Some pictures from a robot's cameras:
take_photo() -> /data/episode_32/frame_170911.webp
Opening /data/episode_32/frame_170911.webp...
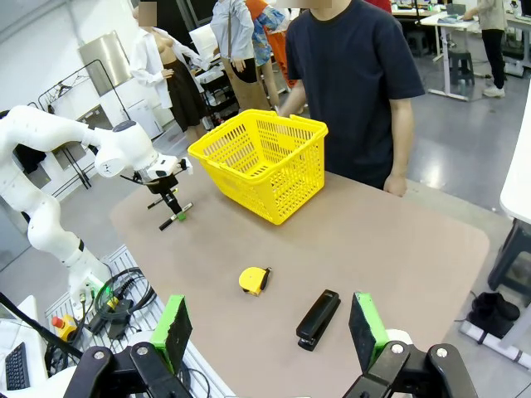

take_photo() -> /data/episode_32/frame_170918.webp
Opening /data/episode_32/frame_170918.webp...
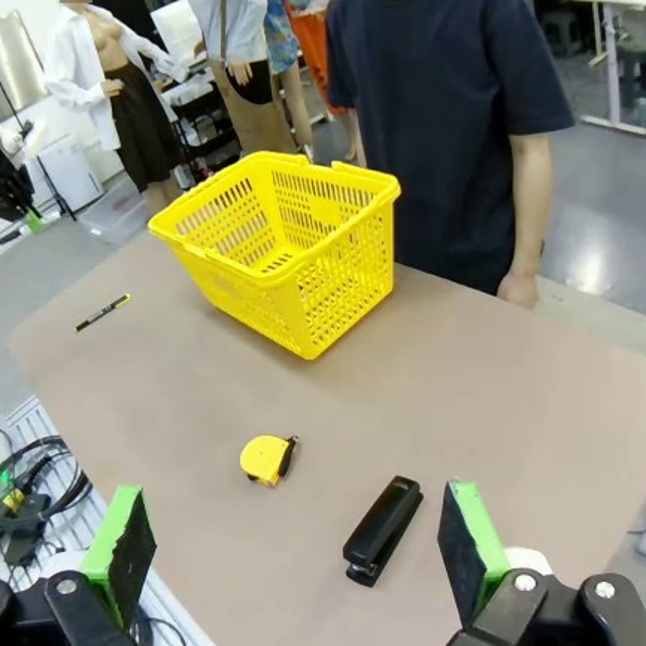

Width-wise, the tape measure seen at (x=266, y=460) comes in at 6 centimetres.
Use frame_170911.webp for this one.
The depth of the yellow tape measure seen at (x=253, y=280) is 64 centimetres.
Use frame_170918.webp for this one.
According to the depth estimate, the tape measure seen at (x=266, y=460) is 64 centimetres from the camera.
